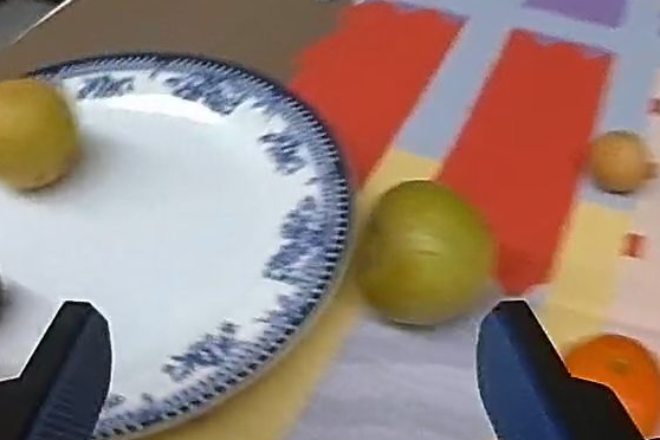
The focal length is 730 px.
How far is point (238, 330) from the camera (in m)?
0.234
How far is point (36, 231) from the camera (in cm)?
28.6
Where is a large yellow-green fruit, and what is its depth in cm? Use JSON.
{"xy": [424, 256], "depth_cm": 22.2}
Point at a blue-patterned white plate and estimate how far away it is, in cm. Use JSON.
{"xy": [200, 219], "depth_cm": 28.6}
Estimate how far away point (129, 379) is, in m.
0.222
